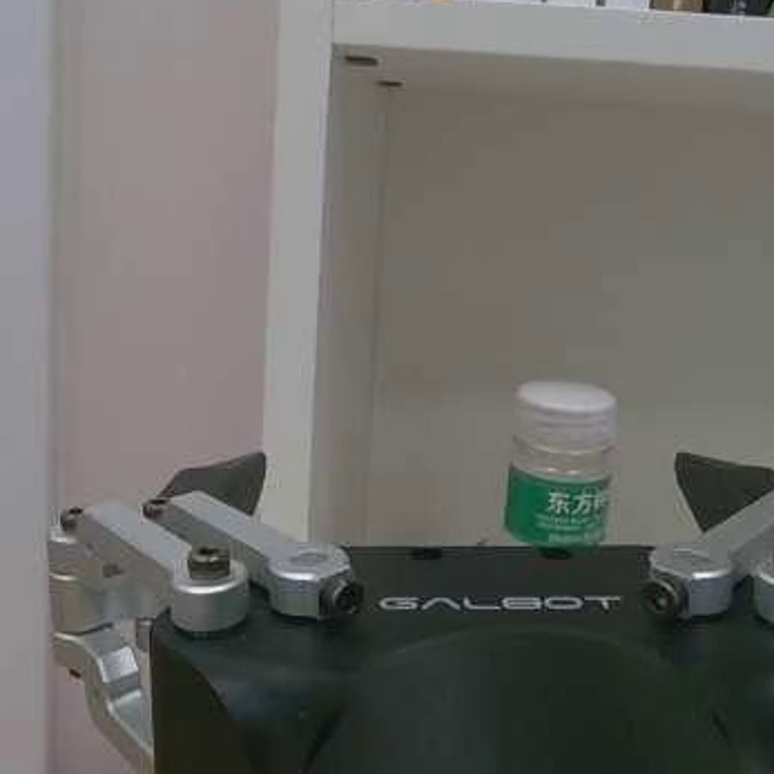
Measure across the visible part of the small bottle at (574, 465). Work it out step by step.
True span ~ 3.9 cm
Edges: (510, 459), (612, 469)
Apparent span = sqrt((612 - 510)**2 + (469 - 459)**2) = 102 px
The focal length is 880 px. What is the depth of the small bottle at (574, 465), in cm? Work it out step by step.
Depth = focal length * true span / apparent span = 880 * 3.9 / 102 = 33.6 cm
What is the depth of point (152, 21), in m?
0.538
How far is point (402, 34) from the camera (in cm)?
29.2
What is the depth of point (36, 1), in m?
0.527
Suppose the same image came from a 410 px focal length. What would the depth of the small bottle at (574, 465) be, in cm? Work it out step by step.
Depth = focal length * true span / apparent span = 410 * 3.9 / 102 = 15.7 cm
